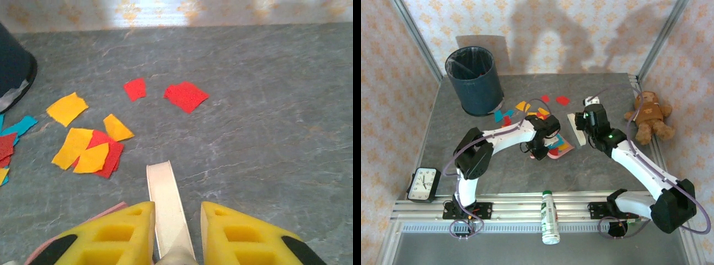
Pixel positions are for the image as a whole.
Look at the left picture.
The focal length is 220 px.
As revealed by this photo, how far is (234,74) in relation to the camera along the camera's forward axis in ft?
1.294

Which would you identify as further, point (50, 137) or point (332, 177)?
point (50, 137)

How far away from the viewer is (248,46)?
1.408 feet

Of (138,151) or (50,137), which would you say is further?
(50,137)

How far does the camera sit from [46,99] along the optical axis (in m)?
0.414

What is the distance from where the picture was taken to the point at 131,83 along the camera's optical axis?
16.16 inches

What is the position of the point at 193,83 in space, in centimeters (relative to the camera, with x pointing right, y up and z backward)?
(2.8, 8.6, -39.3)

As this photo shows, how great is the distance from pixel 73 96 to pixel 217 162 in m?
0.296

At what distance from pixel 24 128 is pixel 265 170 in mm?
407

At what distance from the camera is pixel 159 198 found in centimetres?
16.3

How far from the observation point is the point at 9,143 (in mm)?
367

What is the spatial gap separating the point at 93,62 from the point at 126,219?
0.449 metres

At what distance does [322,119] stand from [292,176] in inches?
4.40

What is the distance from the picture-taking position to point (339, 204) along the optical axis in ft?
0.874

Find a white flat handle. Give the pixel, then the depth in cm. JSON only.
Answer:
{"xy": [163, 187], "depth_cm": 16.8}

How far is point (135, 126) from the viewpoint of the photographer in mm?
360

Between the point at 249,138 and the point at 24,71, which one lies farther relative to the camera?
the point at 24,71

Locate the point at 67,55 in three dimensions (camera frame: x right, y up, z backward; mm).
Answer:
(-248, 168, -478)
